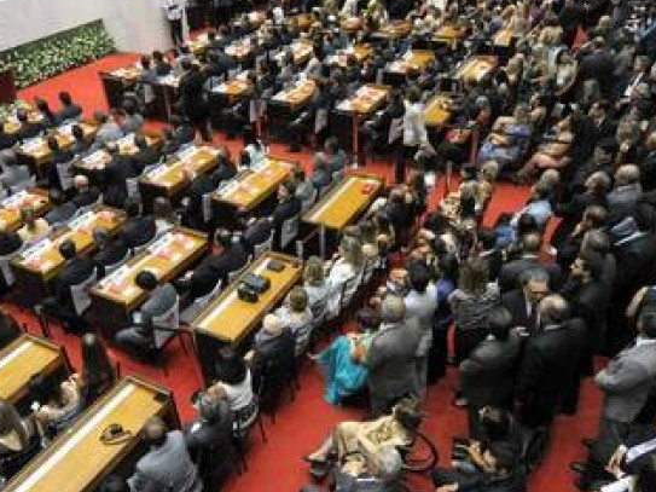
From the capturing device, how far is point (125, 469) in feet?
16.9

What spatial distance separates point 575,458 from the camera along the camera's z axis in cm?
604

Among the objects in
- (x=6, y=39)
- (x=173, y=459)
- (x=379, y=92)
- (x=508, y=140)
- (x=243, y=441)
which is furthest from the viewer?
(x=6, y=39)

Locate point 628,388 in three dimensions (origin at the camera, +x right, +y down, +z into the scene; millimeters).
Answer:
(2278, 1086, 5118)

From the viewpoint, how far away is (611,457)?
17.0 ft

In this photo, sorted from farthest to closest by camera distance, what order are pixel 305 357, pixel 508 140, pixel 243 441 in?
pixel 508 140 → pixel 305 357 → pixel 243 441

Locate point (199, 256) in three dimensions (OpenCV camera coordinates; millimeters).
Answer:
(-1544, 132, 7878)

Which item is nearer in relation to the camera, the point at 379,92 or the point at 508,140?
the point at 508,140

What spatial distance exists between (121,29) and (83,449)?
1436 cm

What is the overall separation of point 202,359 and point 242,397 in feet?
3.73

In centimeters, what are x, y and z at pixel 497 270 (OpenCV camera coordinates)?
(165, 24, 657)

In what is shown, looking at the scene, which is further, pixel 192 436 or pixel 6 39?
pixel 6 39

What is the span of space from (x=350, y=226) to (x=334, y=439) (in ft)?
9.71

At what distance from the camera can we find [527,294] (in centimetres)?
583

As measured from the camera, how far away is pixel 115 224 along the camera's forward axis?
8.36 m

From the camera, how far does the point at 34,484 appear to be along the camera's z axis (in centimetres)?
488

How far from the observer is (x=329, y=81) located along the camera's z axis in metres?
11.8

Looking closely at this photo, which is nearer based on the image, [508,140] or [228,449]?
[228,449]

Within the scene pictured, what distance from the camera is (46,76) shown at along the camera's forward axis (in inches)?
625

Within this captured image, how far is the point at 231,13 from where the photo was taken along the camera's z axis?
19.3 meters

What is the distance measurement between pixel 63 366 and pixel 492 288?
413cm

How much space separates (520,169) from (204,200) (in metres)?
4.83

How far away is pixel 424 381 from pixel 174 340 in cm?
300
